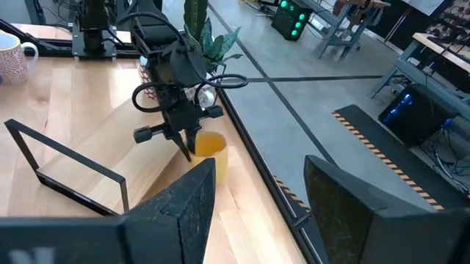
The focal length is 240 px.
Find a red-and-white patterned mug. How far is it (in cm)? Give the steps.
Pixel: (15, 67)
Opposite edges: (19, 39), (19, 84)
Size in the image = 84 - 39 = 45 px
True size ~ 11.4 cm
Distance from the camera = focal length * true size / size in the image = 240 * 11.4 / 45 = 60.8 cm
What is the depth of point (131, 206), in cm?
43.8
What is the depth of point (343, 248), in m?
0.07
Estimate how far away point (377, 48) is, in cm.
400.5
